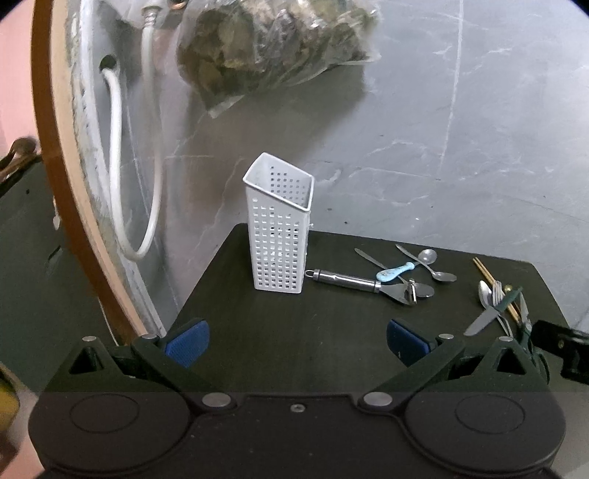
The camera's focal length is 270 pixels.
Prompt: Locate a white perforated utensil holder and estimate the distance from the camera (centimeters). If something is missing from the image, reply 'None'.
Response: (279, 231), 33.9 centimetres

Prompt: What's the camera depth reading for the black table at pixel (294, 339), in centimeters? If something is missing from the image, reply 'None'.
Response: Its depth is about 33.5 centimetres.

